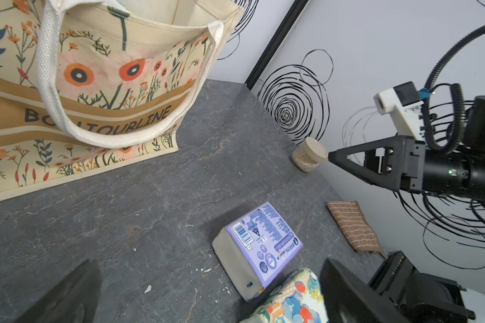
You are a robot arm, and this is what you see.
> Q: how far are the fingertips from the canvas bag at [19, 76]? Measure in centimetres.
25.7
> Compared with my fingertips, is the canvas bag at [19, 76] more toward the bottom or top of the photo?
top
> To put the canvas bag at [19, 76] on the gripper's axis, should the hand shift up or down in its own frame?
up
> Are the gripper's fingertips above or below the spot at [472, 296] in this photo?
above
